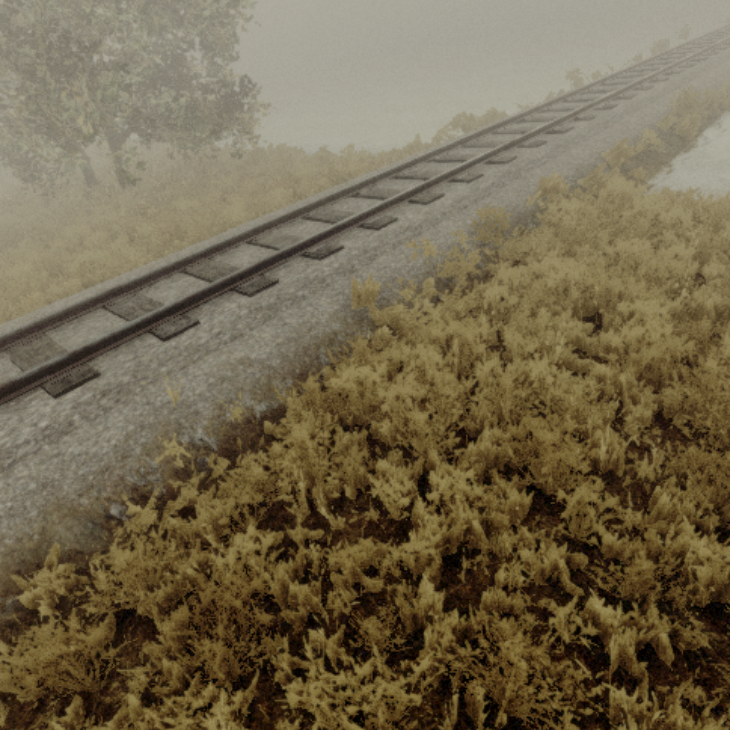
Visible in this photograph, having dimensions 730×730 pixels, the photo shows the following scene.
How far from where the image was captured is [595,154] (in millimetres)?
11221

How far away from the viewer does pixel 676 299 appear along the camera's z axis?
19.9 ft

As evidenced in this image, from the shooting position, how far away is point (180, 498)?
4.29 metres

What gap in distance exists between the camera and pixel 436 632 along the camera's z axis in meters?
3.02

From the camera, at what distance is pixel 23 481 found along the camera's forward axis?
4.45m

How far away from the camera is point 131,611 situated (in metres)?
3.78

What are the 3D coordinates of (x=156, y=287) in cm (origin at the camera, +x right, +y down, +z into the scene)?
(-341, -125, 777)

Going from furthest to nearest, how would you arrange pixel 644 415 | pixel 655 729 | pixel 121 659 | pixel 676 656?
pixel 644 415
pixel 121 659
pixel 676 656
pixel 655 729

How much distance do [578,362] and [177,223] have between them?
31.3 ft

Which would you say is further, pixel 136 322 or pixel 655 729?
pixel 136 322

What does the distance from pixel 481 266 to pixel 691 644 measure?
18.8ft

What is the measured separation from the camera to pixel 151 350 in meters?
5.96

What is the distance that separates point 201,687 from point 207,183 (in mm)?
14140

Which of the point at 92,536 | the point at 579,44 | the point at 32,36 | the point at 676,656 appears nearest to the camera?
the point at 676,656

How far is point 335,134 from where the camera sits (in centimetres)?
2329

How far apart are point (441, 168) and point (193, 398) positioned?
869 centimetres

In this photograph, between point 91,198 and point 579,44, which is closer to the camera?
point 91,198

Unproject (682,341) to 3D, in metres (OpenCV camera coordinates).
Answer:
(3.18, -0.23, 4.99)

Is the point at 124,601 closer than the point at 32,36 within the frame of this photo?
Yes

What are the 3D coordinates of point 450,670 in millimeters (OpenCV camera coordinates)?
(560, 2029, 3149)

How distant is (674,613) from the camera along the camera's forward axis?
3290mm

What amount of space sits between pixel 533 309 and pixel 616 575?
3895mm
